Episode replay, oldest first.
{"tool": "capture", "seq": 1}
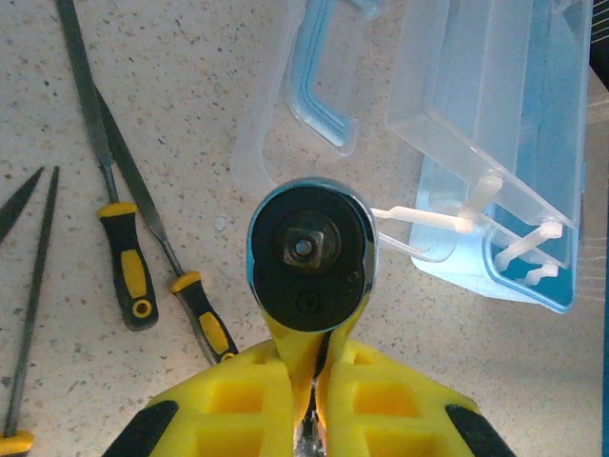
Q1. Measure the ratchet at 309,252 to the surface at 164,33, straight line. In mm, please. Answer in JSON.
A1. {"answer_mm": 185}

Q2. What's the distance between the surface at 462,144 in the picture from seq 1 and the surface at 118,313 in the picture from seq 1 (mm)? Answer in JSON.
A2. {"answer_mm": 169}

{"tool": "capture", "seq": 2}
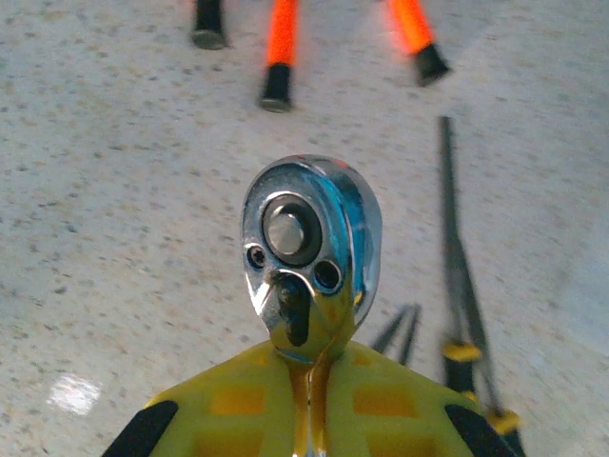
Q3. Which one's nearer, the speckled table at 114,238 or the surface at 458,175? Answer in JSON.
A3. {"answer": "speckled table at 114,238"}

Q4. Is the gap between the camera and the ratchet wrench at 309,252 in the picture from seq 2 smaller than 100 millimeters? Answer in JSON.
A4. {"answer": true}

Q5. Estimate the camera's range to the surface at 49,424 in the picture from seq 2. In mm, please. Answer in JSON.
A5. {"answer_mm": 153}

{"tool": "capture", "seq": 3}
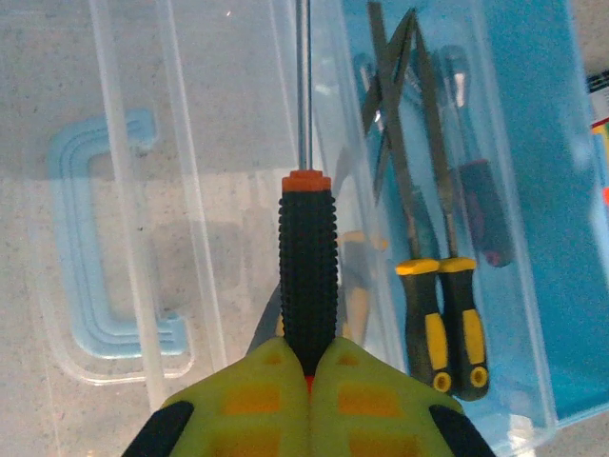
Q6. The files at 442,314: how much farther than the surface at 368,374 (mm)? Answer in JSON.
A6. {"answer_mm": 87}

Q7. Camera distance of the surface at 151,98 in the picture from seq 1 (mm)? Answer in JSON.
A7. {"answer_mm": 192}

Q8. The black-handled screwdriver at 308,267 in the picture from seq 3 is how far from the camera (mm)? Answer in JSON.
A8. {"answer_mm": 85}

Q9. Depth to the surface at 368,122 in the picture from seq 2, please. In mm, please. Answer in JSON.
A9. {"answer_mm": 177}

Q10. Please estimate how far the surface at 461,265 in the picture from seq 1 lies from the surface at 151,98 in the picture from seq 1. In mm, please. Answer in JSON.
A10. {"answer_mm": 225}

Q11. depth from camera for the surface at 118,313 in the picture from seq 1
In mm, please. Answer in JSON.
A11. {"answer_mm": 178}

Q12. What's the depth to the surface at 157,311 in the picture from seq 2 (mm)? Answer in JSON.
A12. {"answer_mm": 160}

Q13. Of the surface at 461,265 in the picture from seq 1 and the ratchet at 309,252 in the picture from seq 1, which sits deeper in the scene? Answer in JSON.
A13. {"answer": "surface at 461,265 in the picture from seq 1"}

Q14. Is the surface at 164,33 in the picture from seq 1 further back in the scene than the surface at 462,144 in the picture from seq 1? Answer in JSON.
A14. {"answer": true}

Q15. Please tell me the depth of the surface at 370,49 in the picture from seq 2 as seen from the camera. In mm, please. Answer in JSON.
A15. {"answer_mm": 176}

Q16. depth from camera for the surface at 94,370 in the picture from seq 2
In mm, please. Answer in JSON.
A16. {"answer_mm": 156}

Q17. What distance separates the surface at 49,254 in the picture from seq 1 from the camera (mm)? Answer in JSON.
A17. {"answer_mm": 163}

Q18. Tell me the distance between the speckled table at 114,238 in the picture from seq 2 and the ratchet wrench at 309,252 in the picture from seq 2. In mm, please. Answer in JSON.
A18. {"answer_mm": 120}

